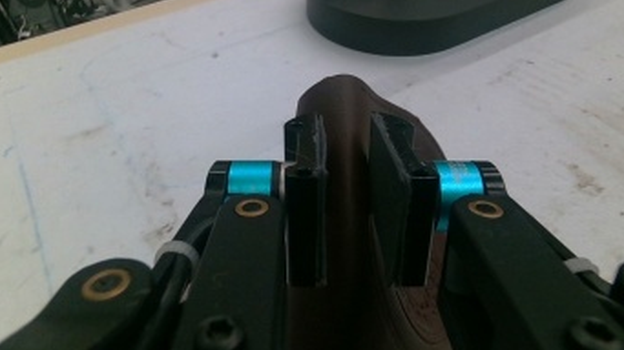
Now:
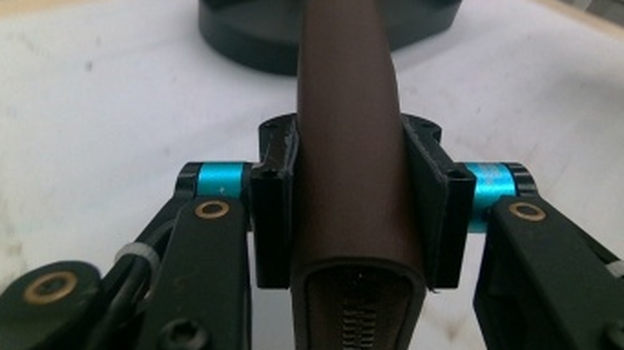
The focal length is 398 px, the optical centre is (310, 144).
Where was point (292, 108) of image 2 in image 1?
[400, 84]
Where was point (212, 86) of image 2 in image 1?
[322, 67]
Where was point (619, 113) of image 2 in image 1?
out of view
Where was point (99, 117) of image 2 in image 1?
[226, 97]
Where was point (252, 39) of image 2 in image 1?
[359, 19]
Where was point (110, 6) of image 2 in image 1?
[229, 3]
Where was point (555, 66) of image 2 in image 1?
out of view
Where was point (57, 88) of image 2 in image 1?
[191, 74]
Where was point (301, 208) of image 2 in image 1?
moved
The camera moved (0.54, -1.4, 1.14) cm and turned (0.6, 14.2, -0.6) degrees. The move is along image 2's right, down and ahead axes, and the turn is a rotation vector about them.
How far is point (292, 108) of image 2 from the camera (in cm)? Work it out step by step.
In image 1: (400, 84)
Lens distortion: small
Corrected for the turn = (400, 84) rotated by (-0.6, -14.2, 0.6) degrees = (300, 90)
Shift in y = 90 - 108 = -18 px
Pixels from centre = 90 - 144 = -54 px
Depth = (focal length * move down - pixels from centre * move ahead) / shift = (398 * (-1.4) - (-54) * 1.14) / (-18) = (-557.2 - (-61.56)) / (-18) = -495.64 / (-18) = 27.5 cm
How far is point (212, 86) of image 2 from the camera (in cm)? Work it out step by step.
In image 1: (322, 67)
Lens distortion: small
Corrected for the turn = (322, 67) rotated by (-0.6, -14.2, 0.6) degrees = (223, 69)
Shift in y = 69 - 86 = -17 px
Pixels from centre = 69 - 144 = -75 px
Depth = (focal length * move down - pixels from centre * move ahead) / shift = (398 * (-1.4) - (-75) * 1.14) / (-17) = (-557.2 - (-85.5)) / (-17) = -471.7 / (-17) = 27.7 cm
